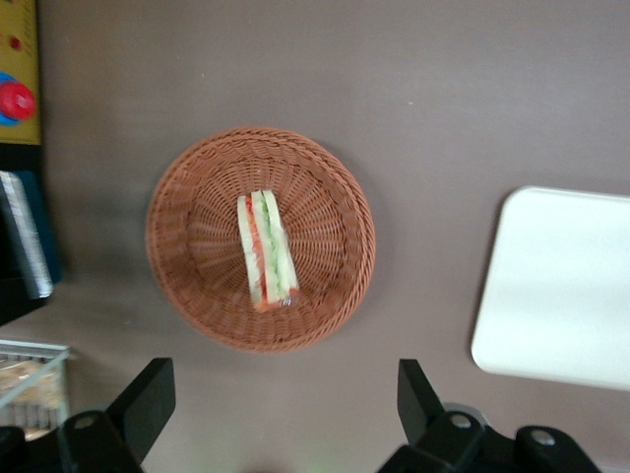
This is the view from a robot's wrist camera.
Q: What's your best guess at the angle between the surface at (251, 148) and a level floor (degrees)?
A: 57
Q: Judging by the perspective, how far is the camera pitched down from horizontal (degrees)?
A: 76
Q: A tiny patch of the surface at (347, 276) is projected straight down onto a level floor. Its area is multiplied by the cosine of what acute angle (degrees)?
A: 58
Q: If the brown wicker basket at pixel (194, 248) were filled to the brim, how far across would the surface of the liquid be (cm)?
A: 27
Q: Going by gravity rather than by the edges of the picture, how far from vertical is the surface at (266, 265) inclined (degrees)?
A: 56
